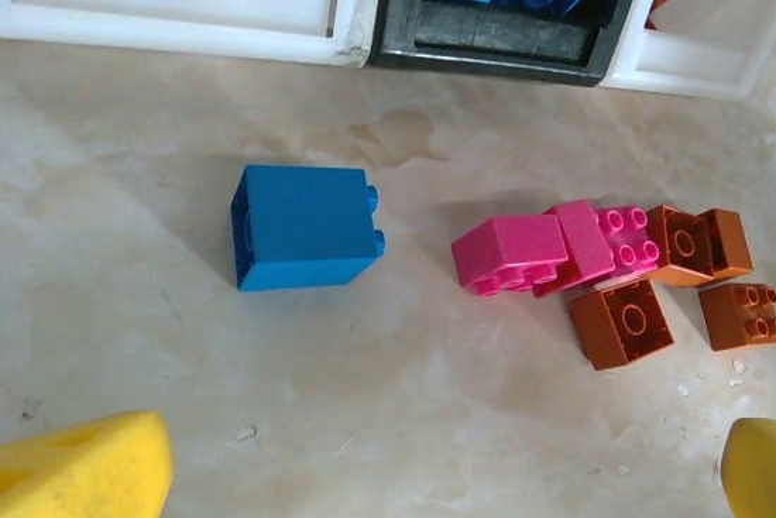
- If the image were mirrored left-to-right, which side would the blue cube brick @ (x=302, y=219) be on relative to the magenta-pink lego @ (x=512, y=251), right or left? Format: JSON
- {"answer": "right"}
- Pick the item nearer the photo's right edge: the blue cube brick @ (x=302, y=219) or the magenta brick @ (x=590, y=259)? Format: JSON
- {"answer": "the magenta brick"}
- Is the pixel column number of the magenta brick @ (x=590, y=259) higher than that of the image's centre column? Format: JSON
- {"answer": "yes"}
